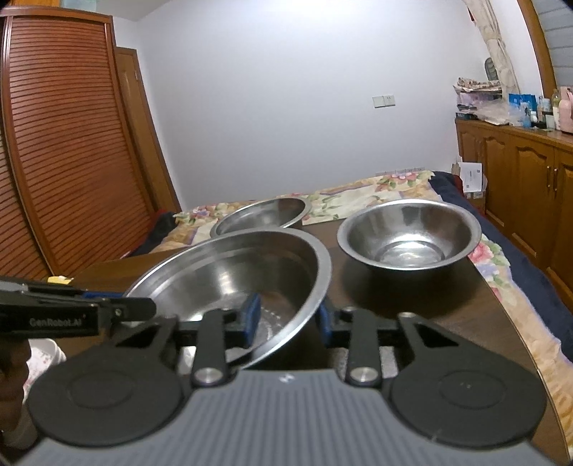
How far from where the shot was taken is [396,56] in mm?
1583

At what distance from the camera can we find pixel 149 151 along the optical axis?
201.1cm

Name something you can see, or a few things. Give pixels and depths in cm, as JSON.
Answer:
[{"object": "louvred wardrobe door", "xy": [72, 143], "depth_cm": 81.5}, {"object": "medium steel bowl", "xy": [265, 215], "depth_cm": 37.4}, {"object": "large steel bowl", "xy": [233, 272], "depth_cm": 23.0}]

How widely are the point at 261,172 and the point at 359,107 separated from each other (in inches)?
38.28

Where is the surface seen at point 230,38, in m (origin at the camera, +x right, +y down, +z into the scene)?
(-0.473, -1.604, 1.694)

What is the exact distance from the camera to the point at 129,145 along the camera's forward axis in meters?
1.187

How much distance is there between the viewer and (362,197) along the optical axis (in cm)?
119.4

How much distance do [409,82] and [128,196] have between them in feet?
6.811

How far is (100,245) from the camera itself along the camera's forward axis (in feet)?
3.180

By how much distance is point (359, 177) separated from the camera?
6.802ft

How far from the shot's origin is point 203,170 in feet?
7.369

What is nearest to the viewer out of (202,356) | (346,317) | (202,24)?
(202,356)

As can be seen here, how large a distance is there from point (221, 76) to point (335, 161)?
1.179 m

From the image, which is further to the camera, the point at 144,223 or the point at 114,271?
the point at 144,223

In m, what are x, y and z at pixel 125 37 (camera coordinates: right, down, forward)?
(-1.540, -1.867, 1.611)

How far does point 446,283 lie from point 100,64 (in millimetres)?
1632

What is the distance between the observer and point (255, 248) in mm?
225

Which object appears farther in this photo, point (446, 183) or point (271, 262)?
point (446, 183)
